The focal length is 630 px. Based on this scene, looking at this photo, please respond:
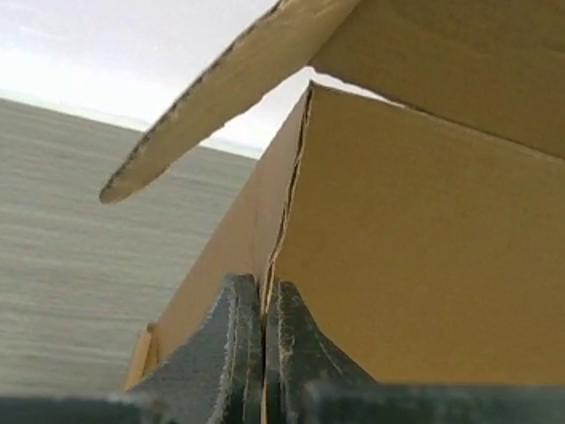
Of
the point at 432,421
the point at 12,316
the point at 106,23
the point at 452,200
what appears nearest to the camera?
the point at 432,421

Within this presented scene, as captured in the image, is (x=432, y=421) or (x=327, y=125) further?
(x=327, y=125)

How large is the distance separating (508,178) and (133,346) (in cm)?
23.2

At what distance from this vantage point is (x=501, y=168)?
0.555 ft

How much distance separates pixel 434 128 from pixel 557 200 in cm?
5.0

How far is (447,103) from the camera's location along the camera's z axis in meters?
0.150

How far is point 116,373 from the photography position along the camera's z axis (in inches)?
12.61

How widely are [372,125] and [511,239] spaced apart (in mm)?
67

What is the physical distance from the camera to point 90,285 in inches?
13.99

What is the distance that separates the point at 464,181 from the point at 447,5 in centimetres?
6.2

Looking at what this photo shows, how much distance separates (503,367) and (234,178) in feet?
0.919

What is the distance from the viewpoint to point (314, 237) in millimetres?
187

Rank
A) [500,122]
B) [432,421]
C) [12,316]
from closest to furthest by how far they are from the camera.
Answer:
[432,421] → [500,122] → [12,316]

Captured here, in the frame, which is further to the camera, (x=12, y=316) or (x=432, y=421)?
(x=12, y=316)

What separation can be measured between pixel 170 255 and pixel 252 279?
0.861 feet

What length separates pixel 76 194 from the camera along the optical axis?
40.4 cm

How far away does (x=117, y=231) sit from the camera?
39.6cm

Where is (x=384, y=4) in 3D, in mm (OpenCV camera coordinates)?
(20, -41, 123)

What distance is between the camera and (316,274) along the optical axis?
0.202 metres

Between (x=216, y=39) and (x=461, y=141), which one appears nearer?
(x=461, y=141)

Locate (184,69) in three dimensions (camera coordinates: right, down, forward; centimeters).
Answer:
(-7.8, -11.4, 50.6)

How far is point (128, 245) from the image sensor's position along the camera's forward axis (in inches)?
15.36

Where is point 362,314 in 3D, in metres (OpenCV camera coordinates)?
(0.028, 0.036, 0.222)
